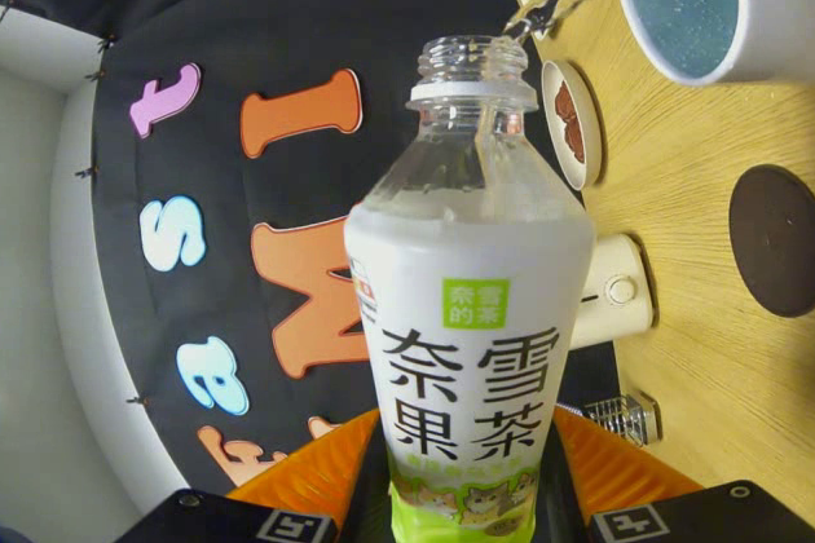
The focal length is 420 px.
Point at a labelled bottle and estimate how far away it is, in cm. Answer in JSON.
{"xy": [468, 229], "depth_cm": 7.7}
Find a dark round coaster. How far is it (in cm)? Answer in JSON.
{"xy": [779, 223], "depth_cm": 19.2}
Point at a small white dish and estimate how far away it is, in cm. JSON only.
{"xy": [577, 89], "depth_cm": 49.2}
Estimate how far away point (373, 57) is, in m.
0.787
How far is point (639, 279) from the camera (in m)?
0.396
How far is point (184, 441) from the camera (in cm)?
88.8
